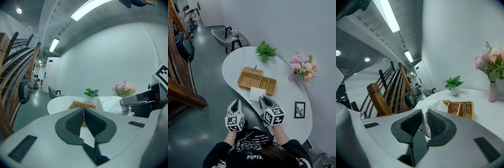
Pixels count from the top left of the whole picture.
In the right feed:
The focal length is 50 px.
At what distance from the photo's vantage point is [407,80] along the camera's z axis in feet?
9.245

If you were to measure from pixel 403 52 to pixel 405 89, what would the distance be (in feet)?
6.417

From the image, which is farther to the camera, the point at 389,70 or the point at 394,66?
the point at 394,66

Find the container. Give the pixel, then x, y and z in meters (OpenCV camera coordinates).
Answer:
[460, 110], at (0.215, 0.140, 0.197)

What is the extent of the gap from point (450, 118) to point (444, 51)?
0.871 meters

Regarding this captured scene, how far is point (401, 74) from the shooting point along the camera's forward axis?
2.569m

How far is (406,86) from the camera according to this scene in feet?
9.253

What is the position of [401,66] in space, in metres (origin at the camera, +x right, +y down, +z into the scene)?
(-1.088, -1.039, 2.764)

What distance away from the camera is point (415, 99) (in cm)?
278.1

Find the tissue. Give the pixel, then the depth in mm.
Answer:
[431, 105], 110 mm

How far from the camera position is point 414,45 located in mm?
2090

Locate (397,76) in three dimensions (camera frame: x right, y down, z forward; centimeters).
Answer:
(-94.3, -30.0, 204.2)

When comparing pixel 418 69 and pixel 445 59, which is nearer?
pixel 445 59

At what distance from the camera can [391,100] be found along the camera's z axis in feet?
3.553

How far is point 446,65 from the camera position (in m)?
0.759

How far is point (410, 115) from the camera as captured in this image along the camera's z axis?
0.074m

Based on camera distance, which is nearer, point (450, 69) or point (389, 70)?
point (450, 69)

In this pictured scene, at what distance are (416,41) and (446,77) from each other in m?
2.124

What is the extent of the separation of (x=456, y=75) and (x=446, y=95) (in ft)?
1.114
